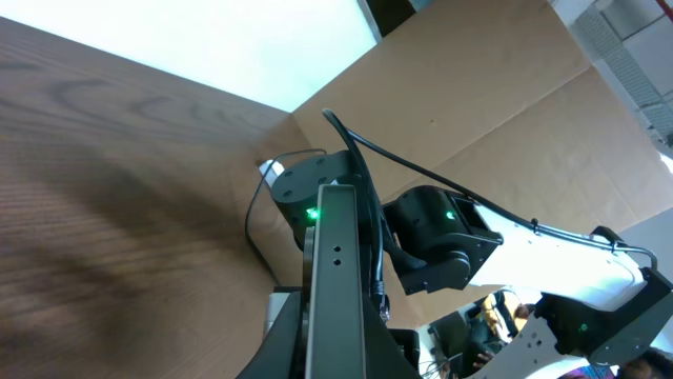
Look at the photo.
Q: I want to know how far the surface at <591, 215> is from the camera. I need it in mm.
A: 923 millimetres.
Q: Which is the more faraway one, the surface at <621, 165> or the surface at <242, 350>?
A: That's the surface at <621, 165>.
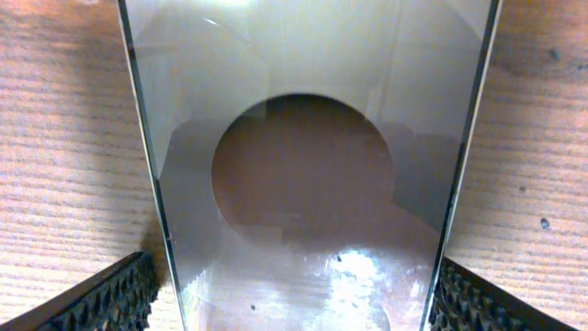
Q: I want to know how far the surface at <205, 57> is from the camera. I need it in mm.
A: 68 millimetres.
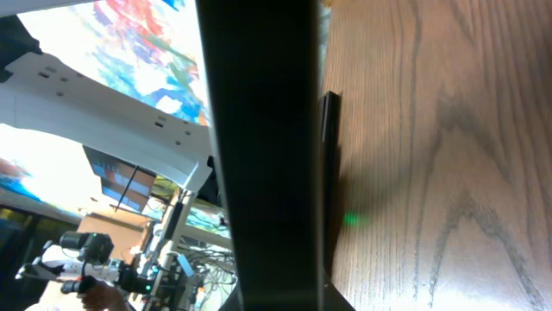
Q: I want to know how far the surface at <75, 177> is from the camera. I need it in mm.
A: 2495 millimetres.
